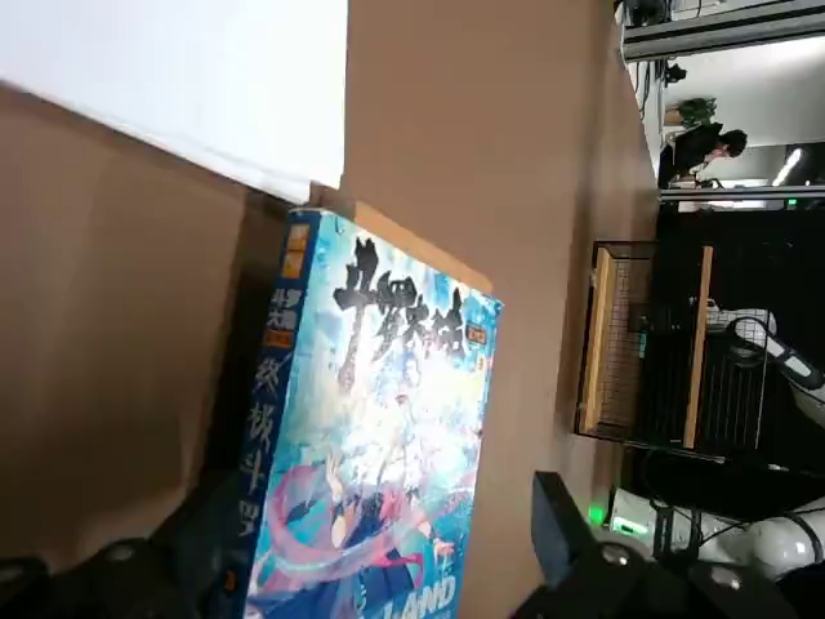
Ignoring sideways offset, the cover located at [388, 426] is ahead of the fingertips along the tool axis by 4.0 centimetres.
